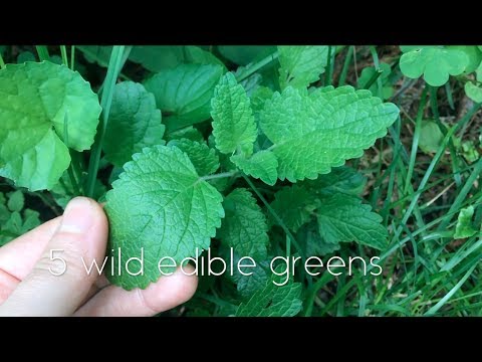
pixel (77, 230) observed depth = 361 millimetres
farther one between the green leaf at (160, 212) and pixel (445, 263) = pixel (445, 263)
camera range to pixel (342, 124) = 359 millimetres
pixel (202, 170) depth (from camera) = 376 millimetres
